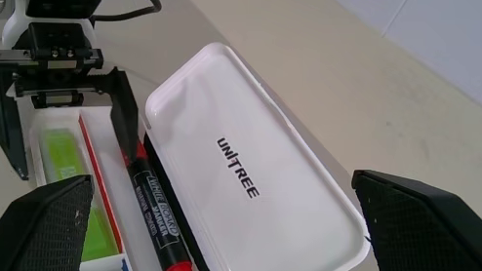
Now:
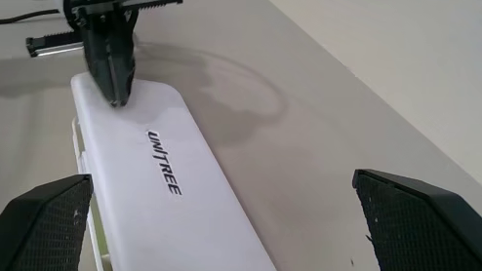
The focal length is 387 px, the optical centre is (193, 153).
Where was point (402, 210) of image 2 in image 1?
on the gripper
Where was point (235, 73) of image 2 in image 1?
hidden
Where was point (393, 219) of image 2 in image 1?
on the gripper
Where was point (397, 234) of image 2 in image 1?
on the gripper
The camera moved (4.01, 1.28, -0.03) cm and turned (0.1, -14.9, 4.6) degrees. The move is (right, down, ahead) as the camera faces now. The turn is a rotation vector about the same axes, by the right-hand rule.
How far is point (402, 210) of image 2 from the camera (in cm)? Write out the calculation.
Match in image 1: it moves with the camera, so can't triangulate
Estimated depth ≈ 8.1 cm
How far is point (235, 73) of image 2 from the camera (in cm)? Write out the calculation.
Match in image 1: hidden, so can't triangulate
Estimated depth ≈ 40.5 cm
